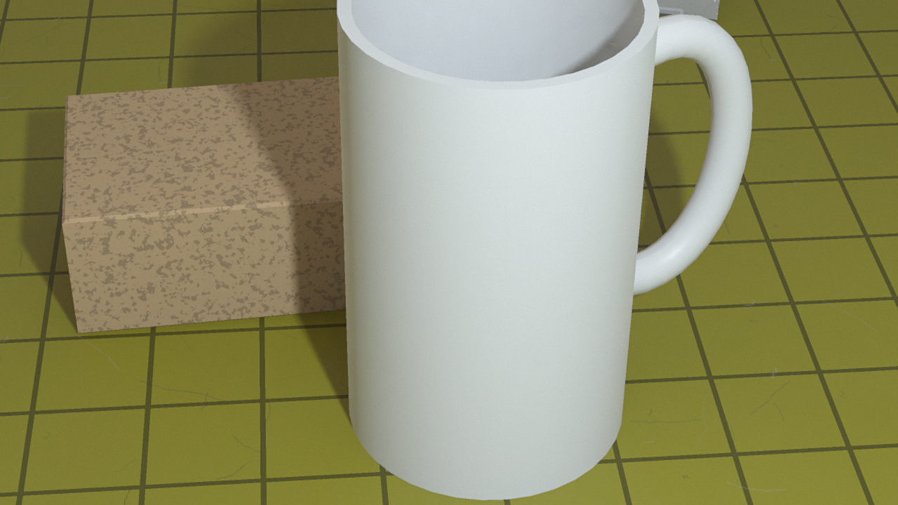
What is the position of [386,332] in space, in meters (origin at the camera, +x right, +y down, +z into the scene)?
(-0.014, 0.018, 0.396)

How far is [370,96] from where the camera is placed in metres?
0.362

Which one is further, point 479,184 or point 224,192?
point 224,192

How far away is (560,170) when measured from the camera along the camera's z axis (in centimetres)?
36.1

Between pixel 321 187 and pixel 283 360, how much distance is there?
1.78 inches

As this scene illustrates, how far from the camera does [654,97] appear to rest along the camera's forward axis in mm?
557

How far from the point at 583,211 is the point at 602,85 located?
3.0cm

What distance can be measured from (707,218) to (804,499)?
72mm

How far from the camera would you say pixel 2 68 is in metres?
0.567

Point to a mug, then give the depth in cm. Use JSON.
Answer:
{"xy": [510, 225], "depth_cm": 36.7}

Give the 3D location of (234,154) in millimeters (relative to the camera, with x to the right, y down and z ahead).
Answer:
(-56, -25, 463)

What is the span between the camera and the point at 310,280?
1.514 ft

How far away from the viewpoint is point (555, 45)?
411mm

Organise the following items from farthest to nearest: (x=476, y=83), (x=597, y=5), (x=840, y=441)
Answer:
(x=840, y=441)
(x=597, y=5)
(x=476, y=83)

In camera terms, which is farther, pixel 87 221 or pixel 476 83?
pixel 87 221

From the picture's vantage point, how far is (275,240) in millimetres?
452

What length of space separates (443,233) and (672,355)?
4.28 inches

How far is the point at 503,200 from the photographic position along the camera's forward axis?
1.191 feet
